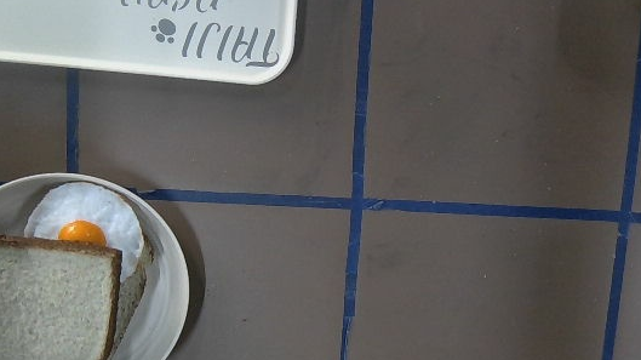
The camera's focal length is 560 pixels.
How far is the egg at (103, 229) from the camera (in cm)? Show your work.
Real size ≈ 9.0 cm
Endpoints: (41, 200), (142, 248)
Size in the image = √((142 - 41)² + (248 - 200)²) = 112 px
Depth = focal length · real size / size in the image = 560 · 9.0 / 112 = 45.0 cm
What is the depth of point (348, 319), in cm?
50.7
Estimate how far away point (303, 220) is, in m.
0.494
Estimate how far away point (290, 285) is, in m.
0.502
